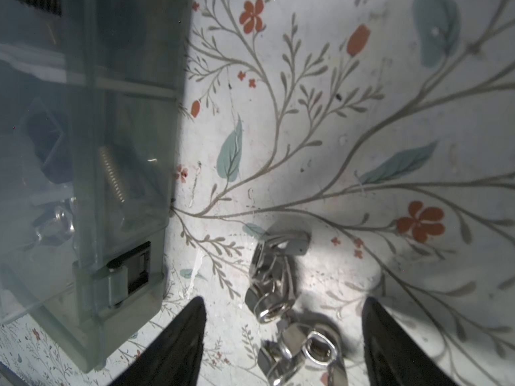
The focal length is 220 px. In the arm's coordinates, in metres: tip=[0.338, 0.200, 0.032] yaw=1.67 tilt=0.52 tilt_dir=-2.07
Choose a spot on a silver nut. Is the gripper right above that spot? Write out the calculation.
Silver nut: pixel (321, 349)
Where the gripper would land: (293, 290)
Offset right in the picture: about 0.013 m
Offset up in the picture: about -0.030 m
Picture right, in the arm's axes = (cos(yaw), sin(yaw)) = (cos(1.67), sin(1.67)) = (-0.099, 0.995)
Picture up, in the arm's axes = (-sin(yaw), cos(yaw)) = (-0.995, -0.099)
Move = offset right * picture right + offset up * picture up = 0.013 * (-0.099, 0.995) + (-0.030) * (-0.995, -0.099) = (0.029, 0.016) m
New position = tip + move = (0.338, 0.200) + (0.029, 0.016) = (0.367, 0.216) m
Distance to move = sqrt(0.029^2 + 0.016^2) = 0.033 m
Lined up (within 0.02 m)? 0.033 >= 0.02, so no
